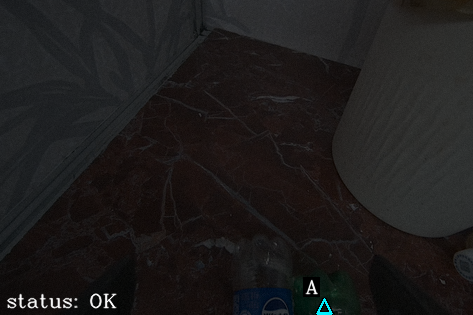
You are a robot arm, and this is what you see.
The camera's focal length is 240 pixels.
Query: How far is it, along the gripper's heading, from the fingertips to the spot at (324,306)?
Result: Approx. 6.4 centimetres.
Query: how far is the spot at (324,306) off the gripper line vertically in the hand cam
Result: Down 13.6 centimetres.
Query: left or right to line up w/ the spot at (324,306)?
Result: Right.
